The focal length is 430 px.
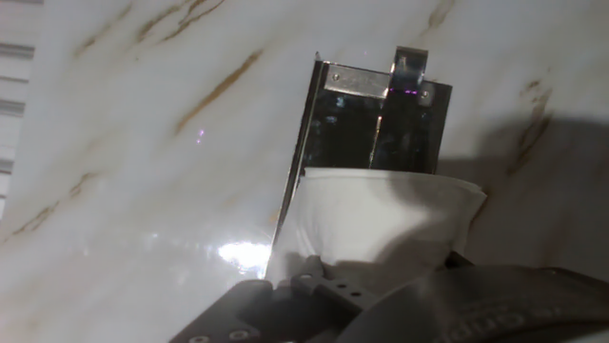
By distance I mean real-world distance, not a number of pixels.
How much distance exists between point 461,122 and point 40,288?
1.070 ft

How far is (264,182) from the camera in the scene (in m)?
0.315

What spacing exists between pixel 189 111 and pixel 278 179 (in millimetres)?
84

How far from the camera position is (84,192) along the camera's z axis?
316mm

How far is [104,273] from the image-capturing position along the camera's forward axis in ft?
1.012

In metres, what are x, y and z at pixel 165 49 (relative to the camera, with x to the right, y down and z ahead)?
(-0.110, -0.094, 0.327)

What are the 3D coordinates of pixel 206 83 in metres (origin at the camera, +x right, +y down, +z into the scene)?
(-0.078, -0.068, 0.324)

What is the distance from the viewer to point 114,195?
12.40 inches

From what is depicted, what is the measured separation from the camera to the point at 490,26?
1.068 ft

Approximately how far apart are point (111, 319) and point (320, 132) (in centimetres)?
19.8

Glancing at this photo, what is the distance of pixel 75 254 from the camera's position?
1.018 ft

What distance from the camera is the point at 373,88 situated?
0.320 metres

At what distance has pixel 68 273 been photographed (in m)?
0.309

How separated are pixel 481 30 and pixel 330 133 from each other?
0.138 m

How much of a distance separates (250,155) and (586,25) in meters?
0.271

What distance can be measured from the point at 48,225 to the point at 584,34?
421 millimetres

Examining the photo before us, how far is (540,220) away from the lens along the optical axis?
1.015 feet

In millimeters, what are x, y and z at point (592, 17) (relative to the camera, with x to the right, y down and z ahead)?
(213, -118, 326)
